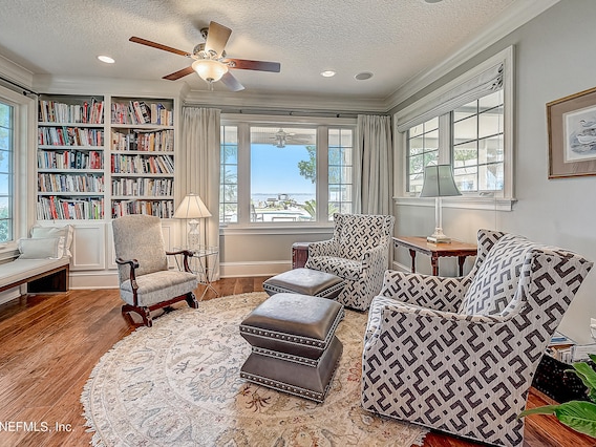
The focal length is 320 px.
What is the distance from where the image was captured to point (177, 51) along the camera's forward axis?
101 inches

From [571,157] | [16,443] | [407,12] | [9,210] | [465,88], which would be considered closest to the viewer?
[16,443]

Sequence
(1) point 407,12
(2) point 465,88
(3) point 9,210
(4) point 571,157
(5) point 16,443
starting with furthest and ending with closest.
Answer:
(3) point 9,210 > (2) point 465,88 > (1) point 407,12 > (4) point 571,157 > (5) point 16,443

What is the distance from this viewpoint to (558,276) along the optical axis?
4.37ft

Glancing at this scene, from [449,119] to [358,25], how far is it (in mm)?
1482

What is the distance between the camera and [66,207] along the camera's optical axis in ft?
13.5

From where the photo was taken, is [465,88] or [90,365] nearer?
[90,365]

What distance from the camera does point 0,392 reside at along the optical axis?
1888 millimetres

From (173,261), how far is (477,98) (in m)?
4.02

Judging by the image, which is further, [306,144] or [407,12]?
[306,144]

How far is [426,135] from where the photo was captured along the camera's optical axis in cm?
404

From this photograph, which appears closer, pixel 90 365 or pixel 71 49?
pixel 90 365

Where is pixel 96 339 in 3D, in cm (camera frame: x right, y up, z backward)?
(-167, -96, -263)

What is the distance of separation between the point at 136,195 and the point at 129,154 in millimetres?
546

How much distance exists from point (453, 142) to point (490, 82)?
2.52 feet

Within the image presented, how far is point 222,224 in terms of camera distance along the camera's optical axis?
4720 millimetres

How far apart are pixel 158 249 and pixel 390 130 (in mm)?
3618

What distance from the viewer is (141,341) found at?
8.47ft

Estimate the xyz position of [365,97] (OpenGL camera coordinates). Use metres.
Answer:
(1.00, 1.87, -4.76)

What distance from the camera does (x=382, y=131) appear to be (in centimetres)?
479

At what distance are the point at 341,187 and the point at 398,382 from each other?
3681mm

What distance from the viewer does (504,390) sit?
1.46 m

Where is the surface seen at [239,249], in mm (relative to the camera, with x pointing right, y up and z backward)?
(-866, -381, -4752)
